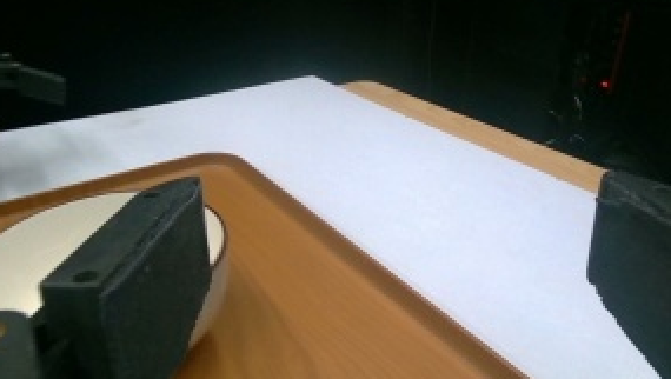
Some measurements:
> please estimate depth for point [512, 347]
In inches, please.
11.1
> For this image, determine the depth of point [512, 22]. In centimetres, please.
150.6
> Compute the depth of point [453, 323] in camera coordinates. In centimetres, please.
27.6
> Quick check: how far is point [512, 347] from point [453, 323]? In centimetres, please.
3.7
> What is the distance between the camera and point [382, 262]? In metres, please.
0.350
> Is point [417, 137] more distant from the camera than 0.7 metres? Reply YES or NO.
NO
